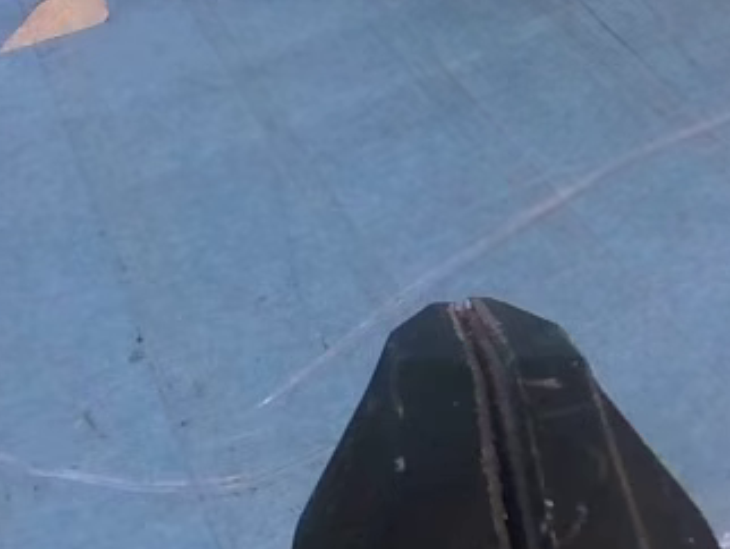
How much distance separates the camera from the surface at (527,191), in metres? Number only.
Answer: 0.177
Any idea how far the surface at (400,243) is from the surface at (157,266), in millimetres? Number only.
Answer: 47
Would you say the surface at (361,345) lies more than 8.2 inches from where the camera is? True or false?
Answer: false
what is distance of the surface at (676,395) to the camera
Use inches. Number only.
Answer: 5.7
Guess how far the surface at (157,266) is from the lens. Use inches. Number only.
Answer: 6.8
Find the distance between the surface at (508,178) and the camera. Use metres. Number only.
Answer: 0.180
